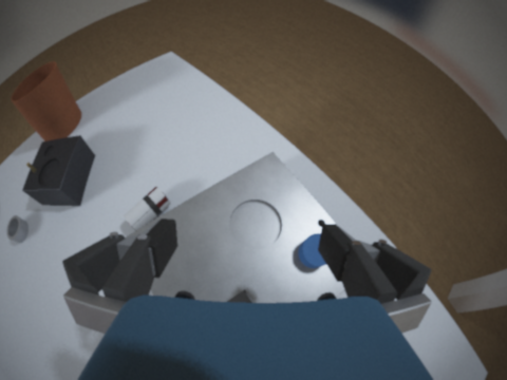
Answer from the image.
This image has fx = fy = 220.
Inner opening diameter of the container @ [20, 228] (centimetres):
3 cm
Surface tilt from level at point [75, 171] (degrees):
90°
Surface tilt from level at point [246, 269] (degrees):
0°
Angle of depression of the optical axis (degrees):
62°
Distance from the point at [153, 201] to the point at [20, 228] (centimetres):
23 cm
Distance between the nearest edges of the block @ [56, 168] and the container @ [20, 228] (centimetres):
4 cm
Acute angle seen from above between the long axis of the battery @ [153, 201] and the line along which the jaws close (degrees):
50°
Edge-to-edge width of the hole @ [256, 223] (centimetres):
5 cm
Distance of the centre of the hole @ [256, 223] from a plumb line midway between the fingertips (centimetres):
4 cm
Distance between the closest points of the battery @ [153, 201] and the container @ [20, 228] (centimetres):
19 cm
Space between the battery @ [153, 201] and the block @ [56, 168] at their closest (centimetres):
8 cm
